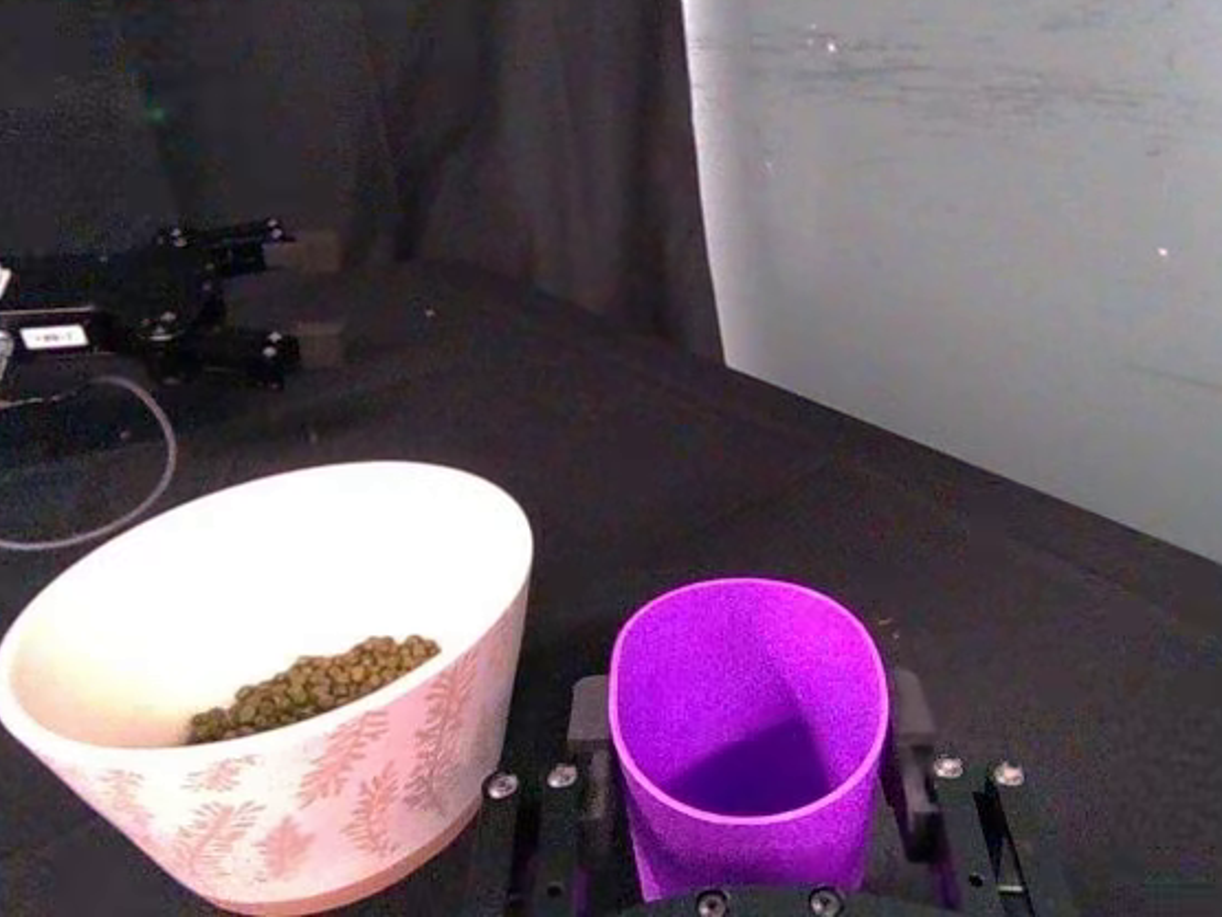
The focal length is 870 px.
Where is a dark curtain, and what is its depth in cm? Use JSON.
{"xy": [423, 62], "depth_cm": 83.6}
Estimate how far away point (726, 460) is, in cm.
44.8
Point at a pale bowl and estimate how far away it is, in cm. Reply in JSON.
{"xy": [271, 590], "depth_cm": 29.0}
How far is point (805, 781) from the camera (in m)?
0.173
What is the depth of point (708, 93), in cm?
93.6
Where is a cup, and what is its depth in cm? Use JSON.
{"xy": [748, 706], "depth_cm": 17.2}
